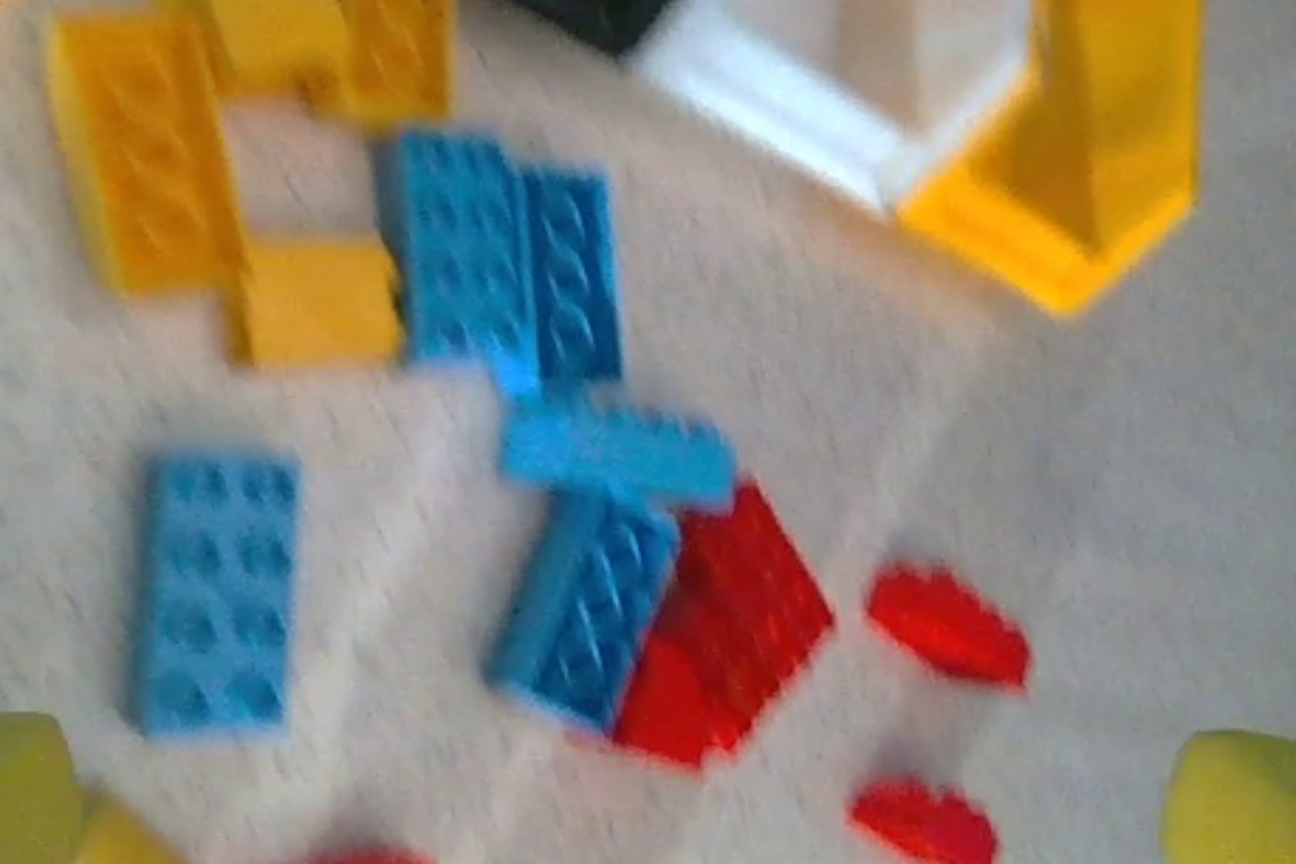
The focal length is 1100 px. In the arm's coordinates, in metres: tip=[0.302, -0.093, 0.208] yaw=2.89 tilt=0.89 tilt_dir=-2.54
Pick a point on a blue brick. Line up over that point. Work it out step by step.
Blue brick: at (221, 540)
Going straight down, the gripper lands at: (71, 631)
Gap right in the picture ≈ 0.026 m
Gap up in the picture ≈ 0.021 m
Picture right, in the arm's axes = (cos(yaw), sin(yaw)) = (cos(2.89), sin(2.89)) = (-0.969, 0.249)
Picture up, in the arm's axes = (-sin(yaw), cos(yaw)) = (-0.249, -0.969)
Move = gap right × picture right + gap up × picture up = 0.026 × (-0.969, 0.249) + 0.021 × (-0.249, -0.969) = (-0.030, -0.014) m
Goal = tip + move = (0.302, -0.093) + (-0.030, -0.014) = (0.272, -0.107) m
Distance to move = √((-0.030)² + (-0.014)²) = 0.033 m
Lined up before the move (within 0.02 m)? 0.033 ≥ 0.02, so no
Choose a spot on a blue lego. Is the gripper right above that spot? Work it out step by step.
Blue lego: at (560, 441)
Going straight down, the gripper lands at: (71, 631)
Gap right in the picture ≈ 0.112 m
Gap up in the picture ≈ 0.047 m
Picture right, in the arm's axes = (cos(yaw), sin(yaw)) = (cos(2.89), sin(2.89)) = (-0.969, 0.249)
Picture up, in the arm's axes = (-sin(yaw), cos(yaw)) = (-0.249, -0.969)
Move = gap right × picture right + gap up × picture up = 0.112 × (-0.969, 0.249) + 0.047 × (-0.249, -0.969) = (-0.120, -0.018) m
Goal = tip + move = (0.302, -0.093) + (-0.120, -0.018) = (0.182, -0.111) m
Distance to move = √((-0.120)² + (-0.018)²) = 0.121 m
Lined up (within 0.02 m)? 0.121 ≥ 0.02, so no
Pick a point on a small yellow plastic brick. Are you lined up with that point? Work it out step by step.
Small yellow plastic brick: at (134, 97)
Going straight down, the gripper lands at: (71, 631)
Gap right in the picture ≈ -0.001 m
Gap up in the picture ≈ 0.119 m
Picture right, in the arm's axes = (cos(yaw), sin(yaw)) = (cos(2.89), sin(2.89)) = (-0.969, 0.249)
Picture up, in the arm's axes = (-sin(yaw), cos(yaw)) = (-0.249, -0.969)
Move = gap right × picture right + gap up × picture up = -0.001 × (-0.969, 0.249) + 0.119 × (-0.249, -0.969) = (-0.029, -0.116) m
Goal = tip + move = (0.302, -0.093) + (-0.029, -0.116) = (0.273, -0.209) m
Distance to move = √((-0.029)² + (-0.116)²) = 0.120 m
Lined up (within 0.02 m)? 0.120 ≥ 0.02, so no
